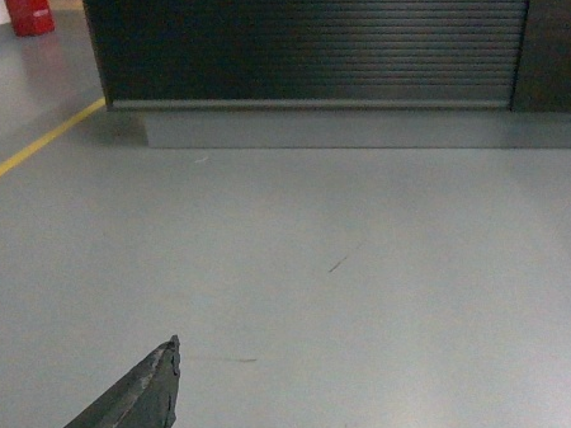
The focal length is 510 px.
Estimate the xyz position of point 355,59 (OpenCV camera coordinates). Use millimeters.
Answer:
(233, -505, 1669)

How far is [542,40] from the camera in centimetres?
155.5

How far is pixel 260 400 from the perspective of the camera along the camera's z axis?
0.846m

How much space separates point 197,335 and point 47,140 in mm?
1413

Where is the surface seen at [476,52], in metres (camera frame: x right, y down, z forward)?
(0.616, -0.520, 1.610)

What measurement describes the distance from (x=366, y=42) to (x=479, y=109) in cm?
44.3

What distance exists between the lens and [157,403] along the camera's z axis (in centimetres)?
9.0

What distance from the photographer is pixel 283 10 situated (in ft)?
5.370

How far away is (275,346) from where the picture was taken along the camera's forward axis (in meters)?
0.957

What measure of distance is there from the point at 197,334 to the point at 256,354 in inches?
5.34

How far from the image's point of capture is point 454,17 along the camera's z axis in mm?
1575

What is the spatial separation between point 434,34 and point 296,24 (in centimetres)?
44.1

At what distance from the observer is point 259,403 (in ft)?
2.766

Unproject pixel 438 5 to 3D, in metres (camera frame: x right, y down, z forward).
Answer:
(0.476, -0.647, 1.568)

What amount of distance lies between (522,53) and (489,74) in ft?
0.377

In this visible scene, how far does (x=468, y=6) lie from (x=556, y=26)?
28.1cm

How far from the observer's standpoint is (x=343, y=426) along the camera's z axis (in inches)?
31.07

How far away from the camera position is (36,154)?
1.935 metres
